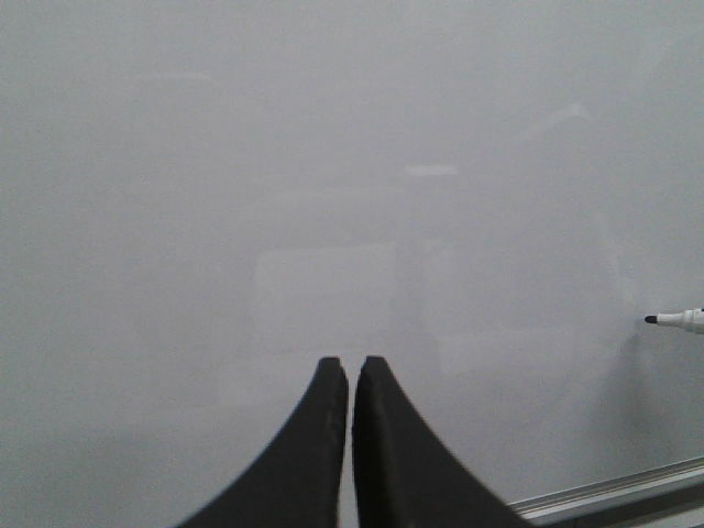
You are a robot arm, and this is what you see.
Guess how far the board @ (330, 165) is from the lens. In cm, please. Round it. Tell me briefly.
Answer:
The camera sees the board @ (330, 165) at a depth of 26 cm.
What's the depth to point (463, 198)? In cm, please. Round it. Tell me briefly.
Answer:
Point (463, 198) lies at roughly 28 cm from the camera.
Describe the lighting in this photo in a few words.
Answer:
Dim and grey, with faint reflections
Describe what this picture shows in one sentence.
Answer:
A dark two-fingered gripper points toward a blank, glossy whiteboard with a metal edge along the bottom, while a white marker with a black tip pokes in from the right.
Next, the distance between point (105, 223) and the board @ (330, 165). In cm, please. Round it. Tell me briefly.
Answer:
The actual distance between point (105, 223) and the board @ (330, 165) is close to 10 cm.
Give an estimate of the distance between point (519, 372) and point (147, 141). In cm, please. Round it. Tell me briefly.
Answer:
The real-world distance between point (519, 372) and point (147, 141) is approximately 23 cm.
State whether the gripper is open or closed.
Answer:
Closed or nearly closed
